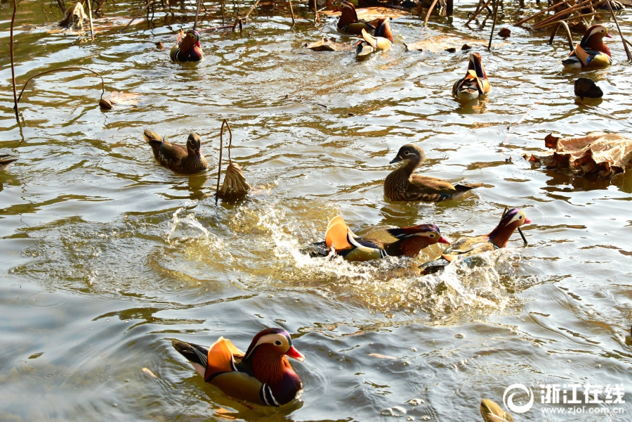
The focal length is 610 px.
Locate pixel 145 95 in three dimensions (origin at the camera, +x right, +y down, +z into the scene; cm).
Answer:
(-281, -191, 1014)

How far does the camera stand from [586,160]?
7629mm

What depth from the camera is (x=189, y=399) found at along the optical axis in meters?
4.02

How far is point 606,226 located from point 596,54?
6259 millimetres

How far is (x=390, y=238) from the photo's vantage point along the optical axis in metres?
5.90

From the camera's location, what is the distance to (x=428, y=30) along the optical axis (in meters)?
14.0

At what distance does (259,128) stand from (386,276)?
13.2ft

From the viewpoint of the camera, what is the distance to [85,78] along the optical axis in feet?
35.6

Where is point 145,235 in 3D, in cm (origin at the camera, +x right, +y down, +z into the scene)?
(-170, 25, 612)

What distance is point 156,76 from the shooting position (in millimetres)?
11133

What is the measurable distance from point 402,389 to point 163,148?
501 cm

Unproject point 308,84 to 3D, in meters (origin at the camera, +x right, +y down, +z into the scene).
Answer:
(-0.13, -2.19, 10.66)

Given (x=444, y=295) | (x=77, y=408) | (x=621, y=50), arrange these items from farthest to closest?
(x=621, y=50)
(x=444, y=295)
(x=77, y=408)

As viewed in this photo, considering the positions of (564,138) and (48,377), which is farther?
(564,138)

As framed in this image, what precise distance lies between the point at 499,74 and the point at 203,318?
27.7ft

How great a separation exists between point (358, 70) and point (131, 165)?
5.16m

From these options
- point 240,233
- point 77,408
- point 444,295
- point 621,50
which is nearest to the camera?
point 77,408

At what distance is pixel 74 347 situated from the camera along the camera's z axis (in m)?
4.43

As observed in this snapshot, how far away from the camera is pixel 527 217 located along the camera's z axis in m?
6.65

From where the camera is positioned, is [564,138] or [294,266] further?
[564,138]

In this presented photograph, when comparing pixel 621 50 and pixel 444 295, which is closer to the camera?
pixel 444 295

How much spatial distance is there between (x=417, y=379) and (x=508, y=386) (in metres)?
0.61

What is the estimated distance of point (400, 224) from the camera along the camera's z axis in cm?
686
